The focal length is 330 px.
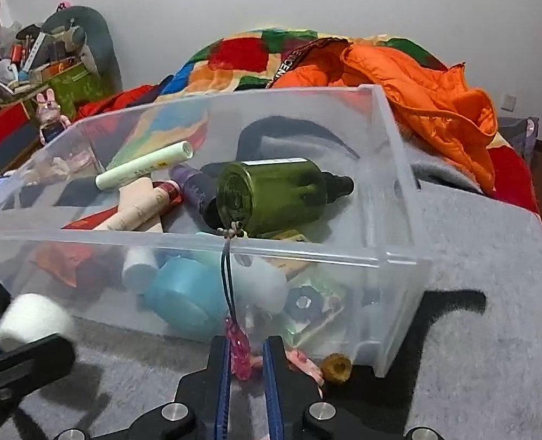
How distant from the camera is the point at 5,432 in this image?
0.107m

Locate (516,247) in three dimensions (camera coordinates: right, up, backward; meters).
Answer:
(0.172, -0.012, -0.185)

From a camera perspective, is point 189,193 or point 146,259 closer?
point 146,259

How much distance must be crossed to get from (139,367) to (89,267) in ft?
0.190

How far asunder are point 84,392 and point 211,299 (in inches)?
3.61

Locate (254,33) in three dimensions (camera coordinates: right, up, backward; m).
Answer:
(-0.033, 0.529, -0.831)

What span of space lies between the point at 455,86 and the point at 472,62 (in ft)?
4.266

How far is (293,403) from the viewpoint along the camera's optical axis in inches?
3.11

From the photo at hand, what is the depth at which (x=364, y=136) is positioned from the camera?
228 millimetres

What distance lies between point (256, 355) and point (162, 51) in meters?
1.904

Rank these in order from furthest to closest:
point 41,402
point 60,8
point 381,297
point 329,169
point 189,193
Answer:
1. point 60,8
2. point 329,169
3. point 189,193
4. point 41,402
5. point 381,297

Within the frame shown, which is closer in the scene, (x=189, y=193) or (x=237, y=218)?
(x=237, y=218)

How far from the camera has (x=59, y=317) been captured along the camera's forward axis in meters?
0.121

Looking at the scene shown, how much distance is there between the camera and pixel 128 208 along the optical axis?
0.655 ft

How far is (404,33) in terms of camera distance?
139.4 cm

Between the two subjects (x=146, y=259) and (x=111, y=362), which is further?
(x=111, y=362)

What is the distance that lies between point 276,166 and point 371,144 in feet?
0.265

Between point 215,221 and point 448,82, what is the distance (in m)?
0.560

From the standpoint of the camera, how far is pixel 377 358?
0.423 feet

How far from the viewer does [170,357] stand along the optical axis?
149 millimetres

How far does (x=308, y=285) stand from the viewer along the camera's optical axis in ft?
0.343

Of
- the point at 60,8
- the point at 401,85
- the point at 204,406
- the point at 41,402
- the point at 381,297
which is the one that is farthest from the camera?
the point at 60,8

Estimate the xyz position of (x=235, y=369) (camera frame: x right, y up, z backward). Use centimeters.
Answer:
(-1.5, -6.6, -13.5)
